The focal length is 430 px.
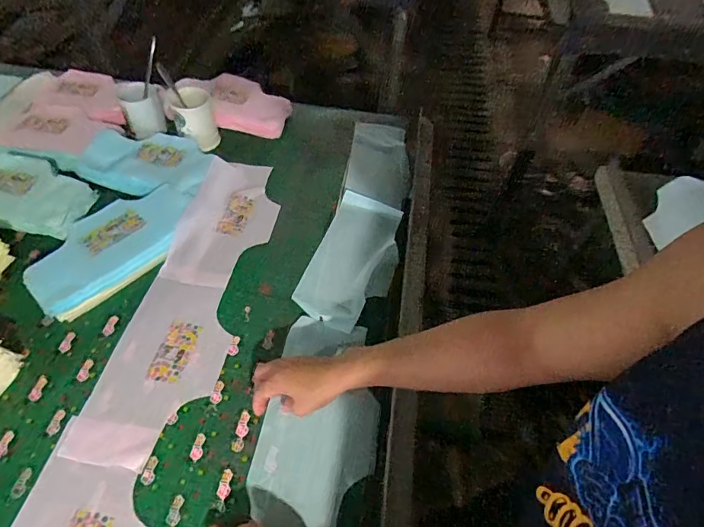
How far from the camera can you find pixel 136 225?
76.4 cm

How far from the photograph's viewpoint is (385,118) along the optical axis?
106.1 cm

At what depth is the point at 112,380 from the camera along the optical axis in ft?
2.09

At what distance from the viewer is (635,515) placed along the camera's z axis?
287 mm

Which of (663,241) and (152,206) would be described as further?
(663,241)

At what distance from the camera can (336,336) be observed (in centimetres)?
69.1

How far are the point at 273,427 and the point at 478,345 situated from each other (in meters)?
0.32

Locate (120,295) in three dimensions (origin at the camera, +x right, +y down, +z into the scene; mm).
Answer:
(-380, 53, 715)

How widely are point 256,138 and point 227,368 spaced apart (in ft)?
1.80

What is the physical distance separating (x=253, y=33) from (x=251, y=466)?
1.88 m

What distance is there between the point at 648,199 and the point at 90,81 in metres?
1.25

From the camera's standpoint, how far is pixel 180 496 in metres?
0.55

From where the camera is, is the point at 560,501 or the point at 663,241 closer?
the point at 560,501

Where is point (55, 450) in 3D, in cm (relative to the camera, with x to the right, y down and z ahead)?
(-39.2, 24.7, 57.4)

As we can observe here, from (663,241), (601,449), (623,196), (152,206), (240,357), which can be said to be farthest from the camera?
(663,241)

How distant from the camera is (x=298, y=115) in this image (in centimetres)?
103.3

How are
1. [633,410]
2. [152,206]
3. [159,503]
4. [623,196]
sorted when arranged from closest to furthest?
1. [633,410]
2. [159,503]
3. [152,206]
4. [623,196]

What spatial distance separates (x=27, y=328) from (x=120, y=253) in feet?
0.57

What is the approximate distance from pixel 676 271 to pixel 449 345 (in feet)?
0.78

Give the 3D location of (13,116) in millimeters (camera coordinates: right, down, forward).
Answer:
(-703, -304, 902)

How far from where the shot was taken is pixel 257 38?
1943 mm

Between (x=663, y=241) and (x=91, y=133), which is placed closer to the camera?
(x=91, y=133)

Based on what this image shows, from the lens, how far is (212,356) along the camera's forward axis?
667mm
